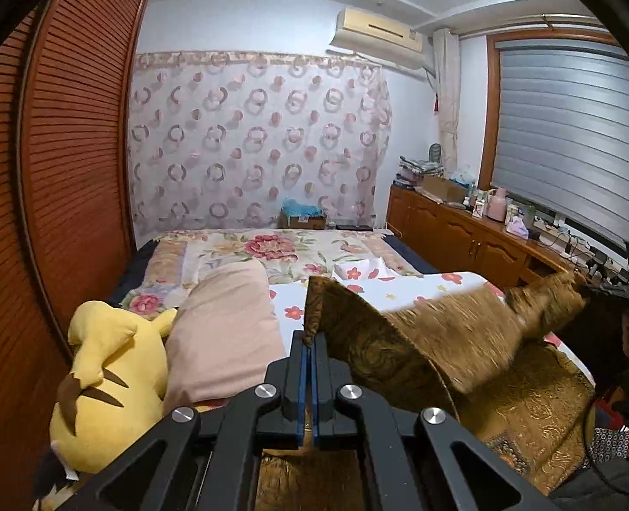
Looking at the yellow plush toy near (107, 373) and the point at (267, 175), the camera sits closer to the yellow plush toy near (107, 373).
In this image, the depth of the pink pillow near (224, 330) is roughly 31.8 centimetres.
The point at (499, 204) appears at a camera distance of 150.9 centimetres.
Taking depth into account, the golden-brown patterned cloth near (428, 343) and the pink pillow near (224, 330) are 26.6 centimetres apart.
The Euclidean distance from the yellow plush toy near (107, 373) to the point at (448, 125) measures 256.2 centimetres.
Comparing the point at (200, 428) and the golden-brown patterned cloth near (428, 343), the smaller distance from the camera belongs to the point at (200, 428).
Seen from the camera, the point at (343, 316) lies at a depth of 11.4 centimetres.
